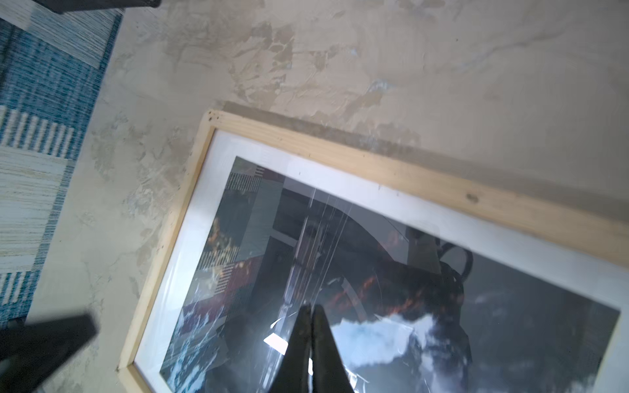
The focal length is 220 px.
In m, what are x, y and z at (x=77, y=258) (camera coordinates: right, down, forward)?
(-0.430, 0.112, 0.407)

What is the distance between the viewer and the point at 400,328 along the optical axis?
0.543ft

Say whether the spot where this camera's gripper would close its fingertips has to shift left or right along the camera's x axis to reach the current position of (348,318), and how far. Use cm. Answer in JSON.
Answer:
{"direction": "right", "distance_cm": 3.2}

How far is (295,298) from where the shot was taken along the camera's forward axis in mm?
206

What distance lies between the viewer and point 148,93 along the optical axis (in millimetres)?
381

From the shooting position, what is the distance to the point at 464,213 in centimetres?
15.8

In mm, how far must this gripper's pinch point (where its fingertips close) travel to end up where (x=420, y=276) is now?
109

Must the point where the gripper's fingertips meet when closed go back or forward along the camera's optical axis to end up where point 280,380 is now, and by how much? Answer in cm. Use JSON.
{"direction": "back", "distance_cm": 3.5}

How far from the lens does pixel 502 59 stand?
0.167 meters

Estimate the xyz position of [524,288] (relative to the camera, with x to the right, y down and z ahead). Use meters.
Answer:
(0.136, 0.056, 0.140)

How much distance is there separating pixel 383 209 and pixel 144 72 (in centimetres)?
47.1

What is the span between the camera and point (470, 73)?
17.5 centimetres

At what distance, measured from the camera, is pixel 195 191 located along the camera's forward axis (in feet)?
0.936

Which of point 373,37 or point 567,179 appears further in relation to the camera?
point 373,37

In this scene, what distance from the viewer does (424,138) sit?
7.26 inches

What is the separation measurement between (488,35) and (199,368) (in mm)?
402

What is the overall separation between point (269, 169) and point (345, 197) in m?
0.089

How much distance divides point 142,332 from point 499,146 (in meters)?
0.438

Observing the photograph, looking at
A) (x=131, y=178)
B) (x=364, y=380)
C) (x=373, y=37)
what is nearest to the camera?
(x=364, y=380)

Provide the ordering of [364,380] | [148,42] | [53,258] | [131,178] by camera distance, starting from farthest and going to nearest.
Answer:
[53,258], [148,42], [131,178], [364,380]

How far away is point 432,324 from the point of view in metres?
0.157

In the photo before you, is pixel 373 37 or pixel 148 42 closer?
pixel 373 37

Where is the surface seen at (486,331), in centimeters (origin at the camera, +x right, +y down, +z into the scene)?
(11.5, 8.4, 14.4)

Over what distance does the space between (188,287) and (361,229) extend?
0.731 feet

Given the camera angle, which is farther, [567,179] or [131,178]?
[131,178]

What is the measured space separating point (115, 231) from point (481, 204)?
0.490 metres

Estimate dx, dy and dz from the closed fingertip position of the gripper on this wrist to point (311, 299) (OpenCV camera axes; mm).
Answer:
(2, 38, 105)
